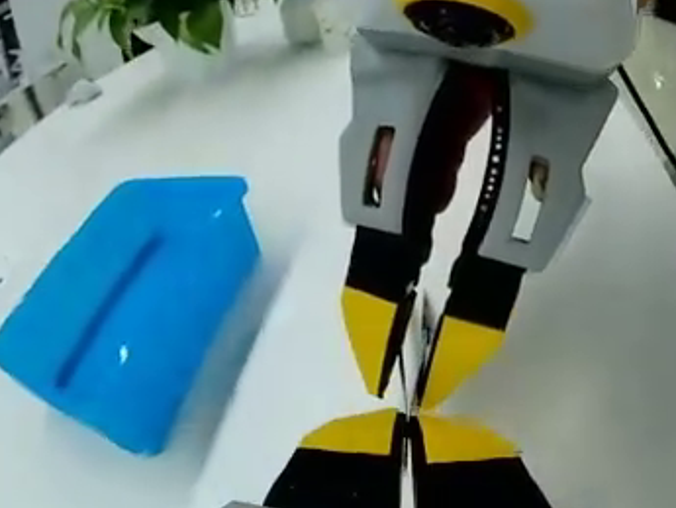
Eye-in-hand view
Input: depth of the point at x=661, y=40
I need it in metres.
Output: about 2.403 m
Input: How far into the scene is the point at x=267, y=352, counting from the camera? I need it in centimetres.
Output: about 21.8 cm
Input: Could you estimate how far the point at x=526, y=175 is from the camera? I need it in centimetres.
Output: about 11.1 cm
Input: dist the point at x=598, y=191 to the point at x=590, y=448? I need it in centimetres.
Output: about 19.1 cm
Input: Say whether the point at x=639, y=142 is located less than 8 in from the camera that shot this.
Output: no
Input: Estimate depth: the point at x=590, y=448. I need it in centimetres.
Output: about 13.9 cm
